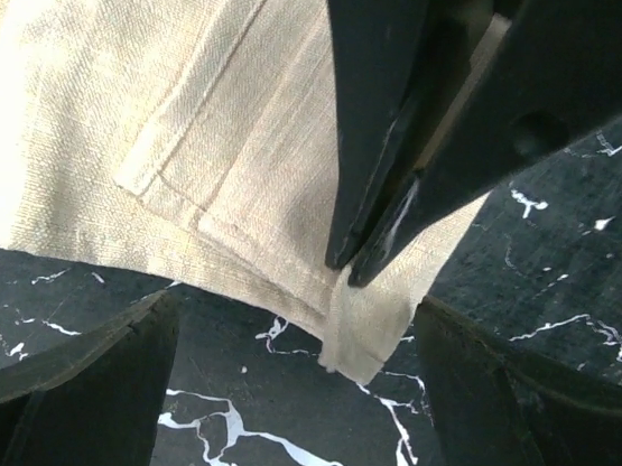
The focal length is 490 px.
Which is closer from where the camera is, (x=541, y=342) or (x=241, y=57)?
(x=241, y=57)

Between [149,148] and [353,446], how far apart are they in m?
0.14

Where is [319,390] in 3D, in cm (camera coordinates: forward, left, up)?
(18.7, -0.3, -6.1)

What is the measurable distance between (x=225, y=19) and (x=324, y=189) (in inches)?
2.27

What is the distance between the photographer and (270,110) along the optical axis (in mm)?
149

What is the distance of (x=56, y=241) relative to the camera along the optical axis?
14.4 centimetres

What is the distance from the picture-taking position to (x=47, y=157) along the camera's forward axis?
0.455 ft

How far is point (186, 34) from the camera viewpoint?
0.14m

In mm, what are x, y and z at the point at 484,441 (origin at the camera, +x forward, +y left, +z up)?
(93, -34, -41)

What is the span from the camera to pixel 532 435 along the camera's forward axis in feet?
0.24

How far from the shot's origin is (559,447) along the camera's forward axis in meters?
0.07

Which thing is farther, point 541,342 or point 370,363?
point 541,342

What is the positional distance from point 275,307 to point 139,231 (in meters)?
0.05

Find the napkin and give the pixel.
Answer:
(115, 141)

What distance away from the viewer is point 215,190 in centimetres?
15.1

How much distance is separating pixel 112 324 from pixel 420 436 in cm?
14.2

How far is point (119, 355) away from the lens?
10.1cm
